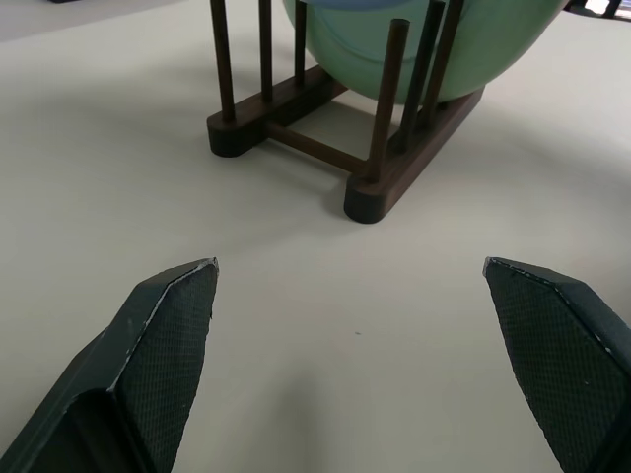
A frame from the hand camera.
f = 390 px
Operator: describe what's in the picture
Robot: Two dark textured gripper fingers reach in from the bottom corners over an off-white surface, with a brown pegged rack, a rounded green dish and a bit of something blue at the top.
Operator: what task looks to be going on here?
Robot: probably loading or unloading a dish rack
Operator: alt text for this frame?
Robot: A dark brown rack holding rounded green dishware on a pale tabletop, seen between two gripper fingers.
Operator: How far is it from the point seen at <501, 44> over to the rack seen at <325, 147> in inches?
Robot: approximately 4.5 in
